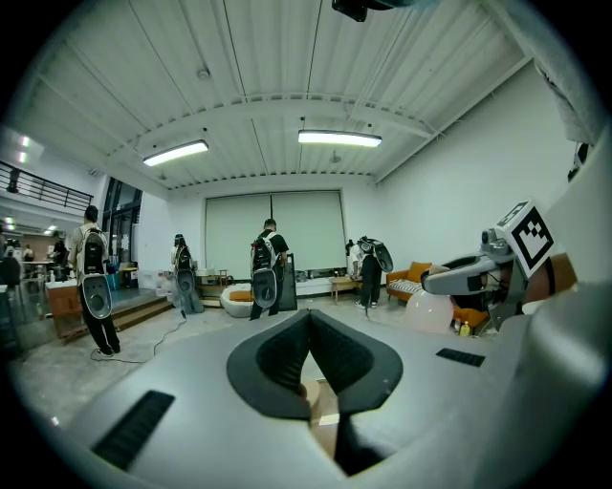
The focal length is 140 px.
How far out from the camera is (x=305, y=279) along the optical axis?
3.534 m

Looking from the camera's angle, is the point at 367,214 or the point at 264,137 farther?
the point at 367,214

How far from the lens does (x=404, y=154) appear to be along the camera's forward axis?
236.4 cm

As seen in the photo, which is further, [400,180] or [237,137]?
[400,180]

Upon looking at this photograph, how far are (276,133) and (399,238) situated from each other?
3414 mm

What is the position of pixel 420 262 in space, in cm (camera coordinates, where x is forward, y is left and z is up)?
(253.0, -236.5, -43.6)

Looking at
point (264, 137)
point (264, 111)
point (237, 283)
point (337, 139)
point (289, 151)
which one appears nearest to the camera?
point (264, 111)

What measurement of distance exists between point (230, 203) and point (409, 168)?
4.462 m

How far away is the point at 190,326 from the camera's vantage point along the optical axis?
1.870 m

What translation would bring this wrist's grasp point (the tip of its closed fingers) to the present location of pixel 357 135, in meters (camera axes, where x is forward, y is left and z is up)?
(1.587, -0.703, 1.552)

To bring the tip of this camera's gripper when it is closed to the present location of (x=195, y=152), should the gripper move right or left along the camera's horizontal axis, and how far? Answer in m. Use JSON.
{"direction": "left", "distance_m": 1.681}

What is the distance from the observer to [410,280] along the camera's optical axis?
7.928 feet

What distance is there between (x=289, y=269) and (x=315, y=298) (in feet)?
3.533

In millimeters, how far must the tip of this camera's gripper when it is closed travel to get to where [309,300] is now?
3322

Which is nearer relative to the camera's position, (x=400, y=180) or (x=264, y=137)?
(x=264, y=137)

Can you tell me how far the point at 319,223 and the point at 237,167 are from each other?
2436 mm

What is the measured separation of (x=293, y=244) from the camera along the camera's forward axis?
3.659 m

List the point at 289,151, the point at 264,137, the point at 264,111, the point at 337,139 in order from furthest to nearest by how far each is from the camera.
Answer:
the point at 289,151
the point at 264,137
the point at 337,139
the point at 264,111

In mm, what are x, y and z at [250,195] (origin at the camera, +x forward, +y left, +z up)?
(3684, 1539, 1259)

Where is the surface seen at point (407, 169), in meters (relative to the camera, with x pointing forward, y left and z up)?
(2.570, -2.206, 1.570)

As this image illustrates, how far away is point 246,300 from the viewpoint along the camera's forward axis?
2.618 metres

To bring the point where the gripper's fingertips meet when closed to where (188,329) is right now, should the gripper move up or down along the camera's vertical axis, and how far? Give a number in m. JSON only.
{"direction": "down", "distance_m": 1.407}

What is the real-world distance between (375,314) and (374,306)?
318 mm

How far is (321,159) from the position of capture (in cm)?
297.0

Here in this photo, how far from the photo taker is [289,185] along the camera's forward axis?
353.9cm

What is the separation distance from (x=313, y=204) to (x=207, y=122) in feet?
9.558

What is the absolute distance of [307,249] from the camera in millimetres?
3676
